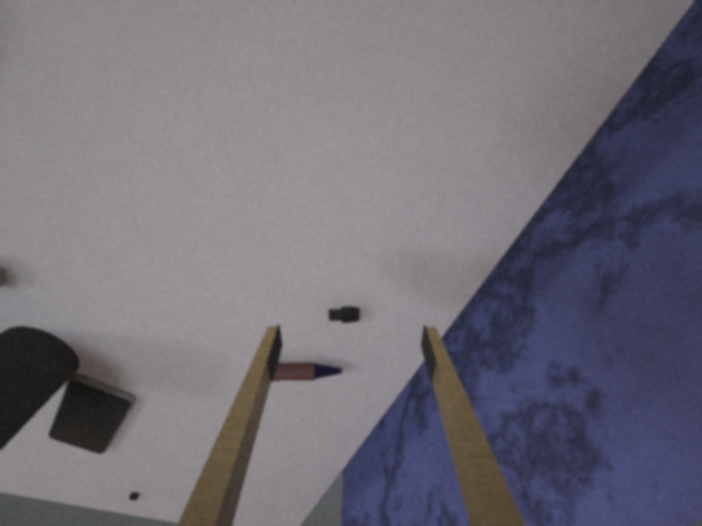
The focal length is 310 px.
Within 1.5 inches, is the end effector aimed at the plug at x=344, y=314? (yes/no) no
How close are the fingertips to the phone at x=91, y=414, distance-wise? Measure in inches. The phone at x=91, y=414 lies roughly 16.1 inches from the fingertips.
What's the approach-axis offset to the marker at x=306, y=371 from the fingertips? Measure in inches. The forward distance from the fingertips along the gripper's axis to the marker at x=306, y=371 is 4.1 inches.
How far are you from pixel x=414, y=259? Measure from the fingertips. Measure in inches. The gap between the jaw tips and pixel x=414, y=259 is about 5.1 inches.
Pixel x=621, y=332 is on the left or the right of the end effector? In the photo, pixel x=621, y=332 is found to the right of the gripper.
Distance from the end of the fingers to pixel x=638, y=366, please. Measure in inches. The straight-line distance between the gripper tips and pixel x=638, y=366 is 9.5 inches.
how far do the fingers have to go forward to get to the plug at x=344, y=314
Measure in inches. Projected onto the approach axis, the distance from the fingertips to the plug at x=344, y=314 comes to 4.3 inches.
